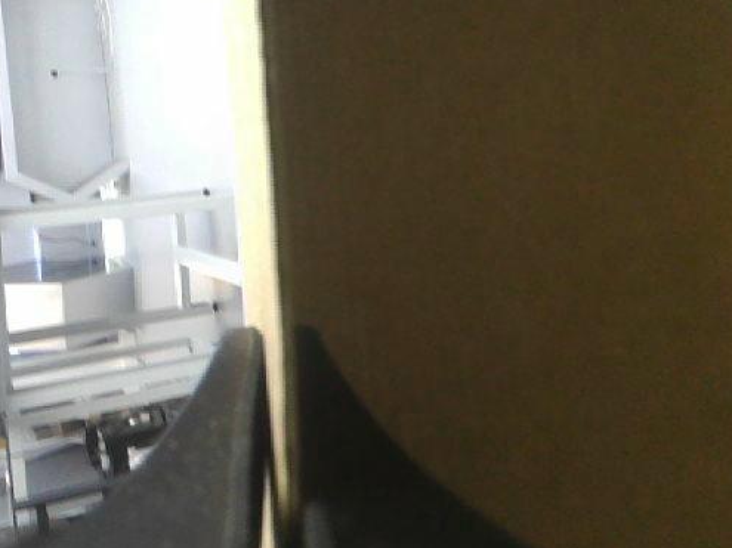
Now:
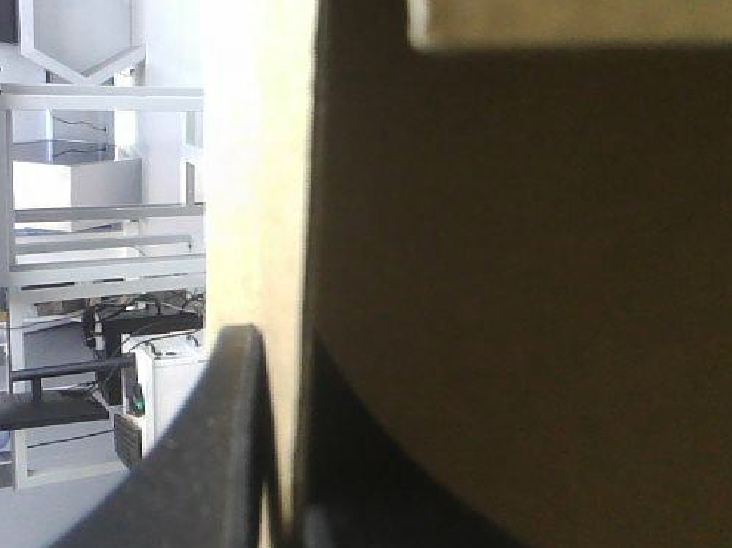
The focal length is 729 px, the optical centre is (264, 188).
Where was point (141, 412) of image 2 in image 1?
hidden
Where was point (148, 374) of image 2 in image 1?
hidden
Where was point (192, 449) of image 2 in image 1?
on the gripper
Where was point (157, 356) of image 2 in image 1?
hidden
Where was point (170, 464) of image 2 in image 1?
on the gripper
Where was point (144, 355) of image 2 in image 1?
hidden
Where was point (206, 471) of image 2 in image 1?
on the gripper
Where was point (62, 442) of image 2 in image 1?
out of view
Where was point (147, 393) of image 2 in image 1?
hidden
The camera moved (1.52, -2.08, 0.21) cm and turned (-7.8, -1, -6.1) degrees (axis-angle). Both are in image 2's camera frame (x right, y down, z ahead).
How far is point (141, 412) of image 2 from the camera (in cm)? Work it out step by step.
Match in image 1: hidden, so can't triangulate
Depth by eye ≈ 278.4 cm
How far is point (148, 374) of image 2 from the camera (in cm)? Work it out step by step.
Match in image 1: hidden, so can't triangulate
Depth by eye ≈ 266.5 cm
